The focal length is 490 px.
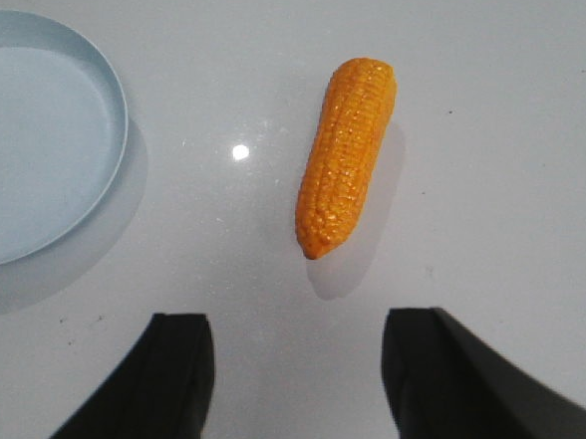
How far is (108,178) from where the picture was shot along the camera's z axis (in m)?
0.34

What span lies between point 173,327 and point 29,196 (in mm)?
286

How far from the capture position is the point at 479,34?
368 mm

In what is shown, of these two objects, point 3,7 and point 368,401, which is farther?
point 3,7

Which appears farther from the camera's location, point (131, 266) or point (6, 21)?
point (6, 21)

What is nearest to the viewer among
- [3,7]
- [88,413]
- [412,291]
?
[88,413]

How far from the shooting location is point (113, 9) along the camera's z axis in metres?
0.40

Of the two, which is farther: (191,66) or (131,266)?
(191,66)

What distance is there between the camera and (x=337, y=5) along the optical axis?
389mm

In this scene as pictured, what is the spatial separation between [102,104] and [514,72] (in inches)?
11.79

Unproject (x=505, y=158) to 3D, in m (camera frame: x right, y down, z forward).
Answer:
(0.139, -0.040, 0.324)

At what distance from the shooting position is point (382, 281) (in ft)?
0.97

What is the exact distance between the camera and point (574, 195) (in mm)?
311

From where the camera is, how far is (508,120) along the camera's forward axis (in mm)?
336

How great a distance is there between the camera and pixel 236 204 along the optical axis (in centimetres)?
32.3

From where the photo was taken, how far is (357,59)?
313 millimetres

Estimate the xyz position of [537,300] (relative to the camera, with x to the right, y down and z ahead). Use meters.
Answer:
(0.140, 0.046, 0.287)

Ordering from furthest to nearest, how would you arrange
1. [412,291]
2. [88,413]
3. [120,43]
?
1. [120,43]
2. [412,291]
3. [88,413]

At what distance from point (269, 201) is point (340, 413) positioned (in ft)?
0.44

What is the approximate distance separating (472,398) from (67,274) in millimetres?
286

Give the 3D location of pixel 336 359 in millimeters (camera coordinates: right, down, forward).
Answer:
(25, 80, 280)

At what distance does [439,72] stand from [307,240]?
170 millimetres

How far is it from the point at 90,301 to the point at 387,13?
0.30 metres
